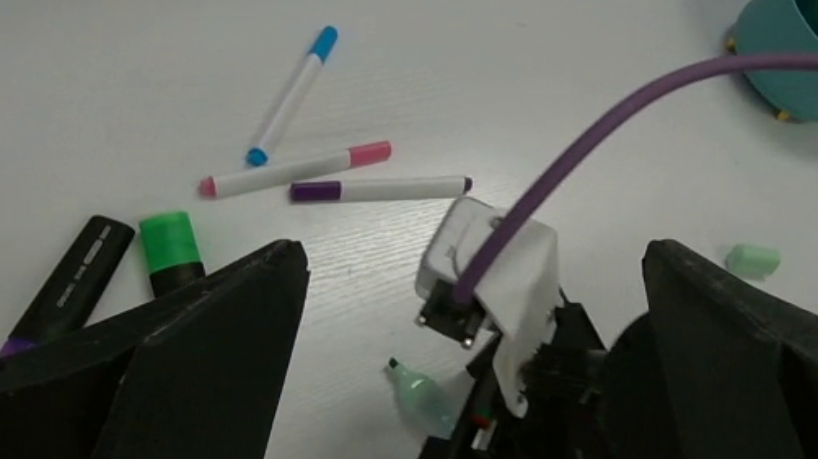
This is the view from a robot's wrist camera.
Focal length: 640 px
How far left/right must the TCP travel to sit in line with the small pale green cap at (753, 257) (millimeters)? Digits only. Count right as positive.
+210
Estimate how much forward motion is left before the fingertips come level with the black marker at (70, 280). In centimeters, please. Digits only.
8.2
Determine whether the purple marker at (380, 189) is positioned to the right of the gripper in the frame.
no
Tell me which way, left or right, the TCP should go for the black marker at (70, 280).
left
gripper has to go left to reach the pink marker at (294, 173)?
yes
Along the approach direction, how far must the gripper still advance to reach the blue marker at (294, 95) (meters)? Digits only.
0.231
